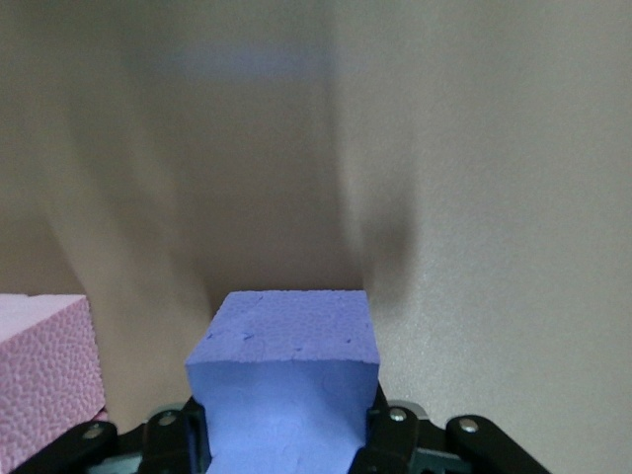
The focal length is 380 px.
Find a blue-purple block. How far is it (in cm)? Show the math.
Position in the image: (281, 369)
Edge pixels: (190, 382), (376, 382)
Size in pixels = 376 - 190 = 186 px
Real size: about 5.7 cm
Depth = focal length * real size / size in pixels = 380 * 5.7 / 186 = 11.6 cm
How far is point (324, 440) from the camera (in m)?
0.120
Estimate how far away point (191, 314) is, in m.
0.182
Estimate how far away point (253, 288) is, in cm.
17.7
